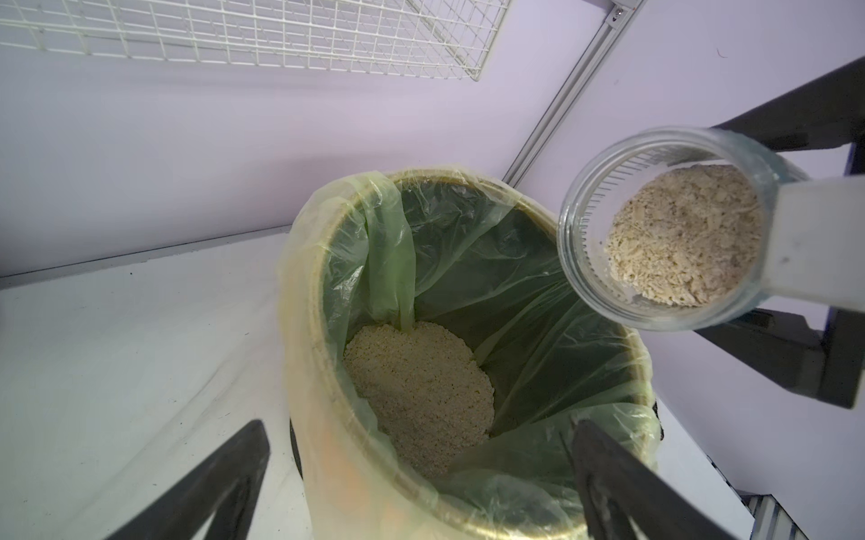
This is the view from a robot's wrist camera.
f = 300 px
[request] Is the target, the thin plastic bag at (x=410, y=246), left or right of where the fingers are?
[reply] left
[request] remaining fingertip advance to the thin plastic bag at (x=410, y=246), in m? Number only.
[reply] 0.176
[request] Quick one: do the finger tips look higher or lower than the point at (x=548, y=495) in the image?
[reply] higher
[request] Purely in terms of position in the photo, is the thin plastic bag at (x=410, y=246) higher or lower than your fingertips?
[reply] higher
